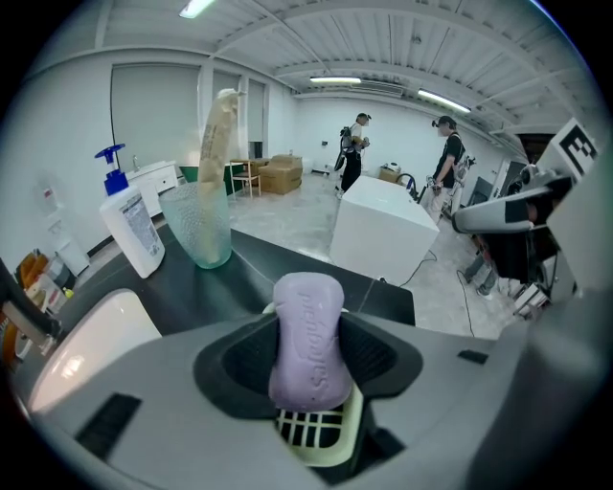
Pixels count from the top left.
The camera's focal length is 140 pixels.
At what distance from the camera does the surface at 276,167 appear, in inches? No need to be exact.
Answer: About 91in.
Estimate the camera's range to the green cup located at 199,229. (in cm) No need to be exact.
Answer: Around 14cm.
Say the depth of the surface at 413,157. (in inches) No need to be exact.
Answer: Depth: 115in.
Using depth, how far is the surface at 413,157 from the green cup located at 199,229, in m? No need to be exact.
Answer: Just about 4.67m.
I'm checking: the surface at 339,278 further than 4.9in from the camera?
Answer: Yes.
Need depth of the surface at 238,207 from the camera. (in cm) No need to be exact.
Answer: I'd estimate 194cm.
